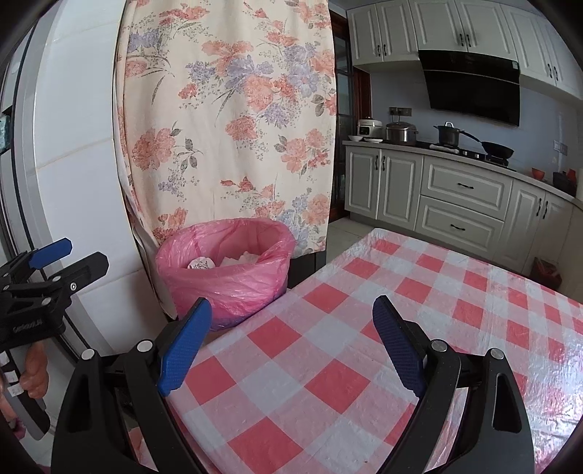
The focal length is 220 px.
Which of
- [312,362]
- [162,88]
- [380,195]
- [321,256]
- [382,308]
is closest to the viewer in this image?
[382,308]

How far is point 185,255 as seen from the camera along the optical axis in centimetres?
44.0

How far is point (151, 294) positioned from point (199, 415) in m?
0.39

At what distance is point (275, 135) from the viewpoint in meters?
0.60

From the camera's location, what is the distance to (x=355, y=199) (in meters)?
2.08

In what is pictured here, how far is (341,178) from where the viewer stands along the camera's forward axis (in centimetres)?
225.4

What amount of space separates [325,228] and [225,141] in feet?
1.63

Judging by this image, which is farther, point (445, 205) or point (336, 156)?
point (336, 156)

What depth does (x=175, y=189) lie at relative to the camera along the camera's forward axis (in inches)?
17.89

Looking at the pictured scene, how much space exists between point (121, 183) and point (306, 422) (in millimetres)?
511

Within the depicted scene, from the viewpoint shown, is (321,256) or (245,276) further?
(321,256)

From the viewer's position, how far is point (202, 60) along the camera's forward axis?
0.39 metres

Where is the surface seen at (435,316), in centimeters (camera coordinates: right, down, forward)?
(22.4, 11.9, 28.7)

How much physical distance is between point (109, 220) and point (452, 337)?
66.0cm

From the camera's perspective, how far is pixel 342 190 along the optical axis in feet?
7.51

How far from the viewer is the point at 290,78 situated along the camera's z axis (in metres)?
0.56

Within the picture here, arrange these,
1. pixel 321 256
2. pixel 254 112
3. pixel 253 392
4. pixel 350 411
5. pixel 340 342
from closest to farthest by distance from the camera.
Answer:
pixel 350 411 < pixel 253 392 < pixel 340 342 < pixel 254 112 < pixel 321 256

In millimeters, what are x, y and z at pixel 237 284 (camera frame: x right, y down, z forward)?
(-76, 60, 301)

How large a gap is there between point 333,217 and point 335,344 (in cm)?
206.0

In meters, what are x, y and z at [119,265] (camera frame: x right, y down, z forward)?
(-0.399, 0.057, 0.403)

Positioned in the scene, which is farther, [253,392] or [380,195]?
[380,195]

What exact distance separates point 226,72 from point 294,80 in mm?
225

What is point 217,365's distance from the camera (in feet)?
0.82
